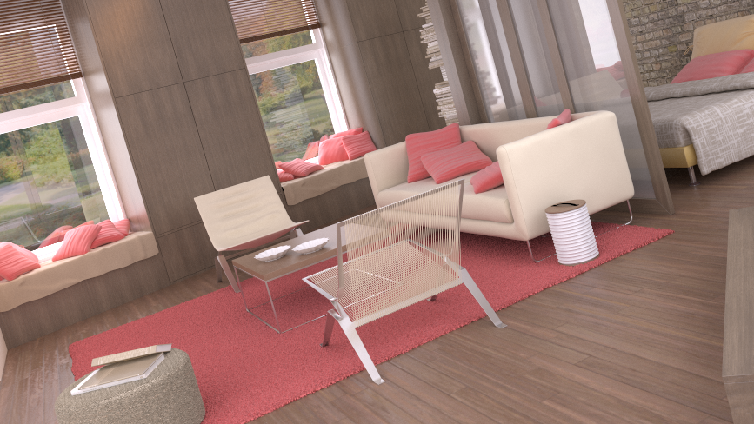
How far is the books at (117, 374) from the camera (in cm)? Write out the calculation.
Edge pixels: (71, 393), (164, 355)
Real size ≈ 46.0 cm
Size in pixels = √((164 - 71)² + (393 - 355)²) = 100 px
Focal length ≈ 770 px
Depth = focal length · real size / size in pixels = 770 · 46.0 / 100 = 354.2 cm
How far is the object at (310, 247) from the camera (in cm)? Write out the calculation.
Edge pixels: (292, 250), (328, 238)
Real size ≈ 24.0 cm
Size in pixels = √((328 - 292)² + (250 - 238)²) = 38 px
Depth = focal length · real size / size in pixels = 770 · 24.0 / 38 = 486.3 cm
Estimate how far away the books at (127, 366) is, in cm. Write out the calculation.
Edge pixels: (72, 393), (171, 345)
Real size ≈ 51.0 cm
Size in pixels = √((171 - 72)² + (393 - 345)²) = 110 px
Depth = focal length · real size / size in pixels = 770 · 51.0 / 110 = 357.0 cm
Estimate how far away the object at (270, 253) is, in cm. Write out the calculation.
Edge pixels: (254, 258), (290, 246)
Real size ≈ 24.7 cm
Size in pixels = √((290 - 254)² + (258 - 246)²) = 38 px
Depth = focal length · real size / size in pixels = 770 · 24.7 / 38 = 500.5 cm
